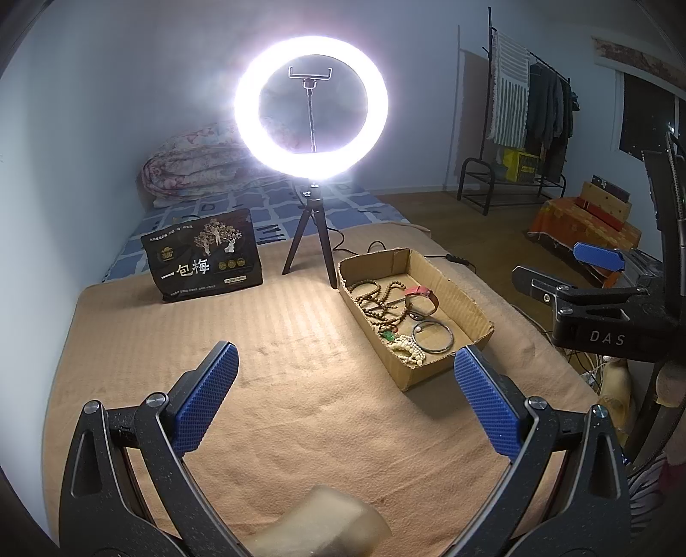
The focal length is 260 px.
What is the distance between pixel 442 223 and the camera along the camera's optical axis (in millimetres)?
1610

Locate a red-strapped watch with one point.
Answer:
(422, 297)

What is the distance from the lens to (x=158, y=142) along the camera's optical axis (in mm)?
1100

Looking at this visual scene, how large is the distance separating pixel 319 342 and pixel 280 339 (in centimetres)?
6.5

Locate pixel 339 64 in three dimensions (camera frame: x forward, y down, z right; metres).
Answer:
(0.338, -0.338, -0.007)

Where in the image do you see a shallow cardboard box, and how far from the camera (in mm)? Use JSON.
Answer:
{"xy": [454, 291], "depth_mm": 435}

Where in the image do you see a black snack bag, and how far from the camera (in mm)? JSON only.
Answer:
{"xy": [203, 256], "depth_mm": 474}

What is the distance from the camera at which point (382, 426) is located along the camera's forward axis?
0.956 feet

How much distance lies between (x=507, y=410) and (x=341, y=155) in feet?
1.494

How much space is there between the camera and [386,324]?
431 millimetres

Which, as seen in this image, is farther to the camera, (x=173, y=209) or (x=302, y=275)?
(x=173, y=209)

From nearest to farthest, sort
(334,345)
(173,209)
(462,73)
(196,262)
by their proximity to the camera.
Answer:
(334,345) < (196,262) < (173,209) < (462,73)

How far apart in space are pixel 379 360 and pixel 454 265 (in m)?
0.343

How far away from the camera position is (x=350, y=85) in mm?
367

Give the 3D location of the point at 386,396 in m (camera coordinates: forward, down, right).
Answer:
(0.328, 0.173, 0.059)

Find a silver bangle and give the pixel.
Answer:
(432, 337)

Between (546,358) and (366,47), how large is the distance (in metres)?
1.937

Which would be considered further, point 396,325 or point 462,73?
point 462,73

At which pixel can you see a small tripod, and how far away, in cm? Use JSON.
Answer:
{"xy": [313, 206], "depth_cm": 49.4}

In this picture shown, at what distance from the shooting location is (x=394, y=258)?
0.534 m

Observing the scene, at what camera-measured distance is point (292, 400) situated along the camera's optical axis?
0.322 metres

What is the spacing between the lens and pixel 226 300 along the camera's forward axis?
19.12 inches
